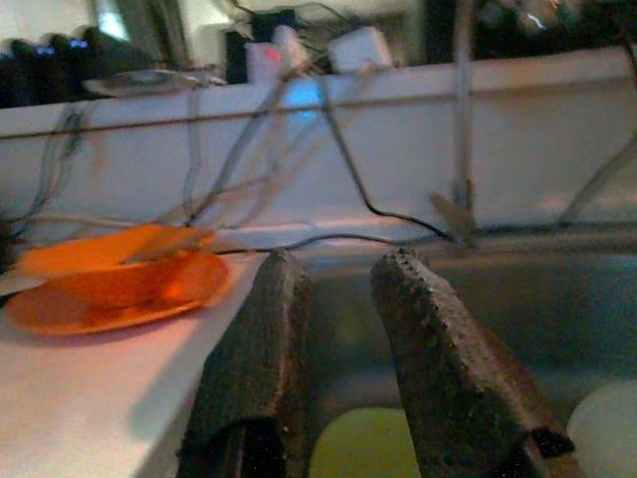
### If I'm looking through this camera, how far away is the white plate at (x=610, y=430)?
39.0 centimeters.

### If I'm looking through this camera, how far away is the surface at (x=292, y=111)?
53.6 centimeters.

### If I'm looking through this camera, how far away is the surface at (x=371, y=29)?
48.7 centimeters.

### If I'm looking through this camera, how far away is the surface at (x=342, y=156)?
55.5 centimeters.

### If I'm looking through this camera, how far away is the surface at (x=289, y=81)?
52.2 centimeters.

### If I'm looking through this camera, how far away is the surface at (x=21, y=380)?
30.3 centimeters.

